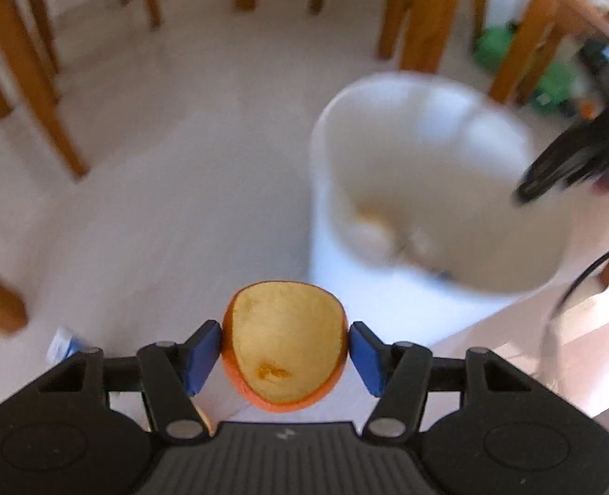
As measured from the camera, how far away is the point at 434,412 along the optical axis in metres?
0.394

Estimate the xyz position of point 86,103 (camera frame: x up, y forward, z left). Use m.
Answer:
(0.349, 0.662, 0.520)

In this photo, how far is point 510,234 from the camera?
1.015 ft

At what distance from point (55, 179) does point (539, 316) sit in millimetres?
928

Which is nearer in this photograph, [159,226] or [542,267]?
[542,267]

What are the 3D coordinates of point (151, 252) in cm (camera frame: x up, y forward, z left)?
(-0.7, 48.4, 22.7)

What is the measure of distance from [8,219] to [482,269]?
79.2 centimetres

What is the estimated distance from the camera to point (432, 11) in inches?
17.06

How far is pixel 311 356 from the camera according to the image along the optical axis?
0.408ft

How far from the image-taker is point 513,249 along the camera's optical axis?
299 mm

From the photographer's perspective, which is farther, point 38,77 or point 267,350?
point 38,77

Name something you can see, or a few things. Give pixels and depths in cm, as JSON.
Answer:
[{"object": "floor", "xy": [179, 157], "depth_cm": 58.2}, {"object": "orange peel", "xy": [285, 347], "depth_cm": 12.5}]

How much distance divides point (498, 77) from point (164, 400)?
2.023 ft

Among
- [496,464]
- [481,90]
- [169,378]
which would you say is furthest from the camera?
[481,90]

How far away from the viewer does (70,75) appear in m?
0.728

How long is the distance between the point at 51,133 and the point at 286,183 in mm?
416

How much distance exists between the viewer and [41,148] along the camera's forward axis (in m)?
0.587

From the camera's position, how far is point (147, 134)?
610mm
